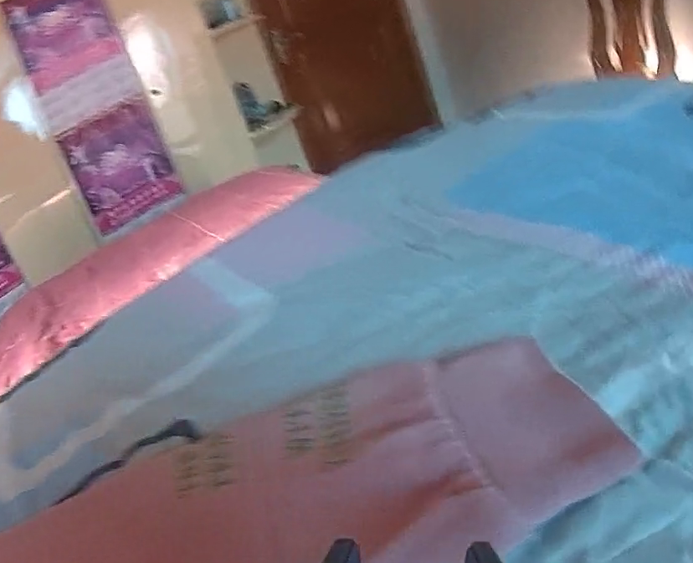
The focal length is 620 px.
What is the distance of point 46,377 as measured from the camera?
44.6 centimetres

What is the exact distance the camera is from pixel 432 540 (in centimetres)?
17.9

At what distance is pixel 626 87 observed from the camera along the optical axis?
537 millimetres

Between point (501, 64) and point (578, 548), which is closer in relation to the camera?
point (578, 548)

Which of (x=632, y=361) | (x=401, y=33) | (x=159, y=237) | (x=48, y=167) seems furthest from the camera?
(x=401, y=33)

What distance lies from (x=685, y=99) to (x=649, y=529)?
43.0 cm

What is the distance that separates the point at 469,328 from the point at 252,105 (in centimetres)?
278.0

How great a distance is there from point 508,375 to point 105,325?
0.359 m

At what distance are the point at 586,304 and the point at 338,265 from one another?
0.576 ft

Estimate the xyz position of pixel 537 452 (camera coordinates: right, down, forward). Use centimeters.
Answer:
(6.5, 5.7, 20.0)

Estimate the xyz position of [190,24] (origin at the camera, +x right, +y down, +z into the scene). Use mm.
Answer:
(-661, -1099, 2433)

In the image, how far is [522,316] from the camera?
27.6 centimetres

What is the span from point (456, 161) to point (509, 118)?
0.102 meters

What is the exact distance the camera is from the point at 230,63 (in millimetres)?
2765

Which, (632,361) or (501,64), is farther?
(501,64)

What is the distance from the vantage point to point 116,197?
8.044ft

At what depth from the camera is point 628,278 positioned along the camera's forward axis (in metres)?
0.275

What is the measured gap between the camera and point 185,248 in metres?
1.436

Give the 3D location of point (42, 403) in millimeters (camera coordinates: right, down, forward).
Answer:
(-220, 77, 408)

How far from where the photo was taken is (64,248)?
2.385 meters

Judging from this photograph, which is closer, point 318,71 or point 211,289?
point 211,289

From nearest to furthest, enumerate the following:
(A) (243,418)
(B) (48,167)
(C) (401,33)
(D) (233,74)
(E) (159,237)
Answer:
(A) (243,418), (E) (159,237), (B) (48,167), (D) (233,74), (C) (401,33)

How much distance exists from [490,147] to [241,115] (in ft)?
7.585
